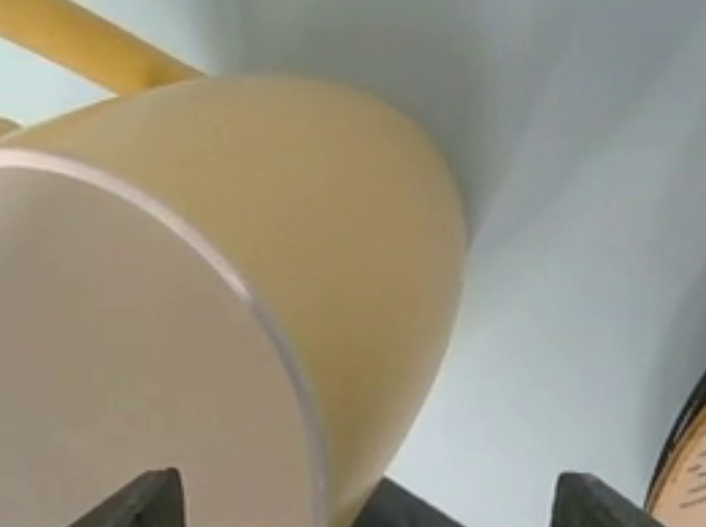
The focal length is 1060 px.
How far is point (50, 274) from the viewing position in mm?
171

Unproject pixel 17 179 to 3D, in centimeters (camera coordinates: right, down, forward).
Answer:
(-4.7, -1.2, 15.2)

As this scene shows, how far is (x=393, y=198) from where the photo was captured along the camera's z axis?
181 mm

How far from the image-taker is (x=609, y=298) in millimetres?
220

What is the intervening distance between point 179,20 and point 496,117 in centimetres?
7.4

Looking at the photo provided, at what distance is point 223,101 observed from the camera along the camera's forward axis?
173 millimetres

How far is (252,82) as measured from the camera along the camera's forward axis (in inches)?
7.49

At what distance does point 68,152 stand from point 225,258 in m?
0.026

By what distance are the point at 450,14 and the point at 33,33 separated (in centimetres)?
7.9

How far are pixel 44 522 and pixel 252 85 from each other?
8.3 cm

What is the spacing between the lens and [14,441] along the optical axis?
175mm

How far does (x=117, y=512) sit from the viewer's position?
0.125m

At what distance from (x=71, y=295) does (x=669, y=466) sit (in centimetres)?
10.9

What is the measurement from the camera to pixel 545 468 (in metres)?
0.239

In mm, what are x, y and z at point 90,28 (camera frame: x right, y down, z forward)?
(-47, -41, 194)

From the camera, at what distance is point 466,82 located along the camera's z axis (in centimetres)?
21.7

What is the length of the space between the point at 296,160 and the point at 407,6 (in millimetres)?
67

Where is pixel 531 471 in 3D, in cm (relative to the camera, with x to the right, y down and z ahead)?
(4.1, 4.8, 24.1)
